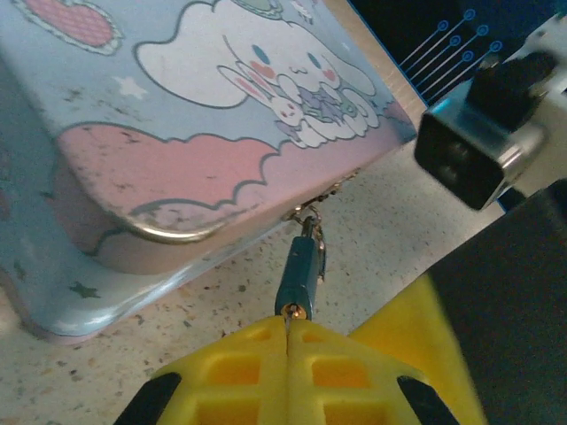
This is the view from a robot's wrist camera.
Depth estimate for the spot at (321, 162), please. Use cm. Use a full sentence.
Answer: From the lens, the spot at (321, 162) is about 10.0 cm away.
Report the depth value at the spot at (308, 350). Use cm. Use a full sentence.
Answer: The camera is separated from the spot at (308, 350) by 7.2 cm.
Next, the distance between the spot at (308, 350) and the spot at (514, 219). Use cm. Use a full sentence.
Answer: The direct distance between the spot at (308, 350) and the spot at (514, 219) works out to 5.6 cm.
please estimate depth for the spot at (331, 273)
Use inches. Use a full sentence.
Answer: The spot at (331, 273) lies at roughly 7.7 in from the camera.
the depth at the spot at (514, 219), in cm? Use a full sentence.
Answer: The camera is separated from the spot at (514, 219) by 8.0 cm.
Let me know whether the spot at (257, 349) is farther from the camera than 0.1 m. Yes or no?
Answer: no
